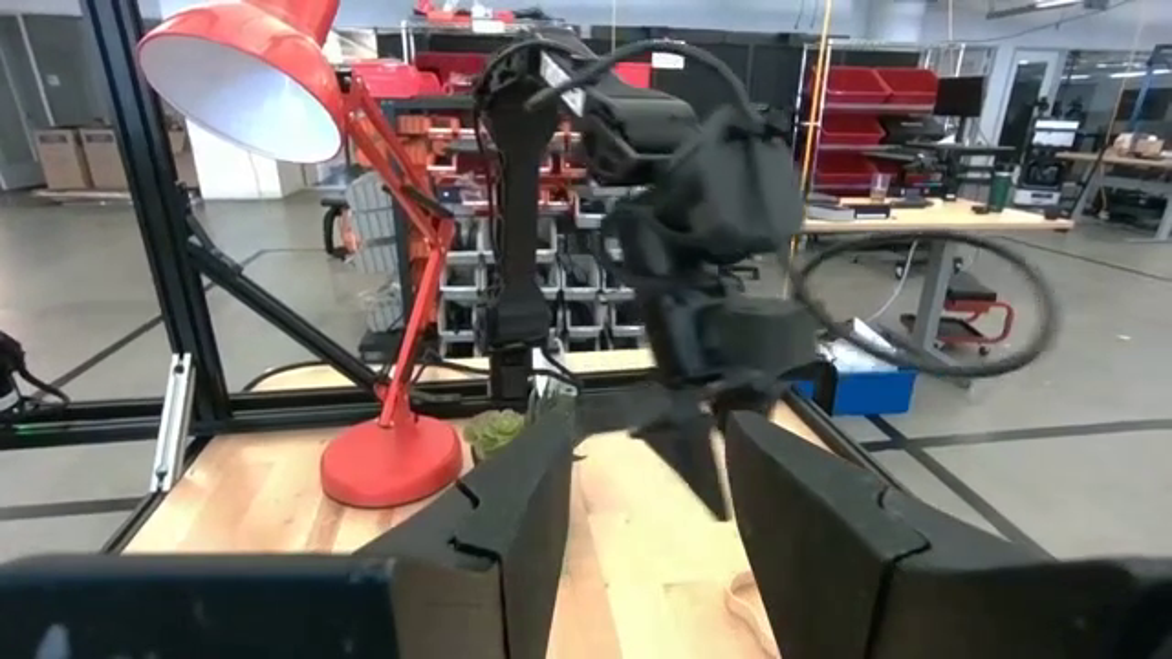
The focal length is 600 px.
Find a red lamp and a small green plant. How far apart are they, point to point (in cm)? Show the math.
Red lamp: at (233, 64), depth ≈ 36.9 cm
Small green plant: at (495, 427), depth ≈ 57.8 cm
Gap across the image ≈ 29.1 cm
Depth gap = 57.8 - 36.9 = 20.9 cm
Straight-line distance = √(gap across the image² + depth gap²) = √(29.1² + 20.9²) = 35.8 cm
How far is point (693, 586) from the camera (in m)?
0.49
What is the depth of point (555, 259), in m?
2.40
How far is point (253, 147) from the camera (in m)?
0.43
